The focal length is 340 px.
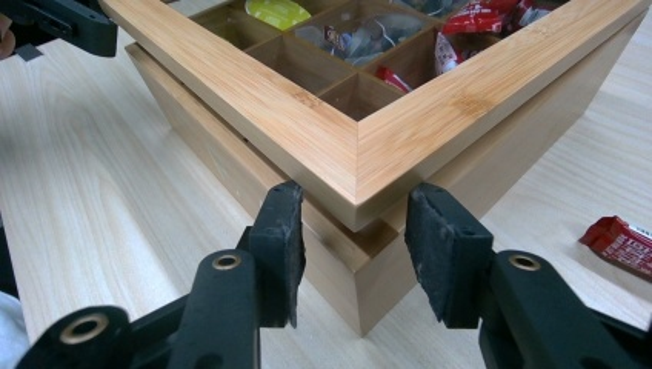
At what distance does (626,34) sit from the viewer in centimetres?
18.9

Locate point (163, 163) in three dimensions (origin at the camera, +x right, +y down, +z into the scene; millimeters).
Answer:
(-125, -16, 258)

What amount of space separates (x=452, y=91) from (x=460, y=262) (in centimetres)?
6.6

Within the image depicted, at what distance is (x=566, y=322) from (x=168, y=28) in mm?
200

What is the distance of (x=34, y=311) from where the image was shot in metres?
0.190

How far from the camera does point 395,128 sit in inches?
3.85

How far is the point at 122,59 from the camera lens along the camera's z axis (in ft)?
1.236

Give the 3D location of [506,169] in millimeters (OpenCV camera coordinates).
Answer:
(93, -7, 171)

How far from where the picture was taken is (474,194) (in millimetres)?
150

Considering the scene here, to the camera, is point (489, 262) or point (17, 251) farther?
point (17, 251)

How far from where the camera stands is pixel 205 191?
0.234 meters

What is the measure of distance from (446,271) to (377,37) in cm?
17.9

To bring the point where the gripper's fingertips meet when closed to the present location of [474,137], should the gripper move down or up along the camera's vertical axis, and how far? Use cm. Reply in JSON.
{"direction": "up", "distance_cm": 2.1}

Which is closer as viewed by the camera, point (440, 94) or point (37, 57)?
point (440, 94)

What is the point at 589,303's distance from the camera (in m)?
0.160

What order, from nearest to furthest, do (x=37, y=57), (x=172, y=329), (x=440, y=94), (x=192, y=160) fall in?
(x=172, y=329) → (x=440, y=94) → (x=192, y=160) → (x=37, y=57)

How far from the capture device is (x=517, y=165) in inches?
7.24

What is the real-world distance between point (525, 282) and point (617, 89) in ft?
0.937

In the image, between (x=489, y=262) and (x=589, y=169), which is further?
(x=589, y=169)

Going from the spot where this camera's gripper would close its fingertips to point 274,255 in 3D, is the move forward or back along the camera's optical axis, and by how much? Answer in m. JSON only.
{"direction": "back", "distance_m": 0.045}

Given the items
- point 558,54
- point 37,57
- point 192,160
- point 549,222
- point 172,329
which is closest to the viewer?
point 172,329

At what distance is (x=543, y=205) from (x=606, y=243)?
37 millimetres

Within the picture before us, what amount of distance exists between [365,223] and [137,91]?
1.071 ft

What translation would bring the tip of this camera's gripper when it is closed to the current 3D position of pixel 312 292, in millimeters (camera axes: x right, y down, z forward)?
(-15, 52, 66)

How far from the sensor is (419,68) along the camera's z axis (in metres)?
0.208

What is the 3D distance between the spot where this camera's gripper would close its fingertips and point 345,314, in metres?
0.071

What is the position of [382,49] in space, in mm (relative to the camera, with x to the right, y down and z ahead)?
(36, -84, 209)
